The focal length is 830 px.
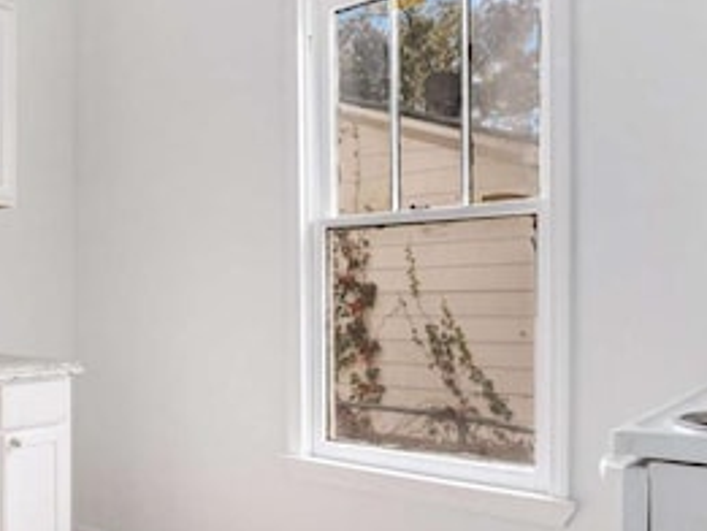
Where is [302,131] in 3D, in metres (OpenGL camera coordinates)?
(-0.19, 0.45, -2.86)

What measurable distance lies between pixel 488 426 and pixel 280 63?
1390 millimetres

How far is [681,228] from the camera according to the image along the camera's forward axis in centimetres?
217

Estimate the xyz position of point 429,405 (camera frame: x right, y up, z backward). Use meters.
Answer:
(0.22, -0.44, -2.65)

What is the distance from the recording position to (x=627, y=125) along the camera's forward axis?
2.25 meters

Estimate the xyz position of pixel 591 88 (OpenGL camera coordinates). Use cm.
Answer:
(59, 45, -230)

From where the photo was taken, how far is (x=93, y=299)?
3470mm

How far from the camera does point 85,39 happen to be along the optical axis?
354cm

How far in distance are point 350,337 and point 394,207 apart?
0.46 meters

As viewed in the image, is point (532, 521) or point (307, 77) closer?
point (532, 521)

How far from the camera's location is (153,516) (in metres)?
3.24

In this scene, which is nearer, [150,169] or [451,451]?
[451,451]

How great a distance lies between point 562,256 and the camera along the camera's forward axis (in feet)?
7.61

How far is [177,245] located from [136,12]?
1.00m

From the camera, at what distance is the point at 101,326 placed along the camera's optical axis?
344 centimetres

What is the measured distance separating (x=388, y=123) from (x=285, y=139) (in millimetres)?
361

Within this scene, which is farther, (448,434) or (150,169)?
(150,169)

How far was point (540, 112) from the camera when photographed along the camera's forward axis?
2.44 meters

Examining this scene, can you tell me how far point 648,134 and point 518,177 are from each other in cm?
37

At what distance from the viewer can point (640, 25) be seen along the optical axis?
7.34ft

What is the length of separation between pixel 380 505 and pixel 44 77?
2.28 m
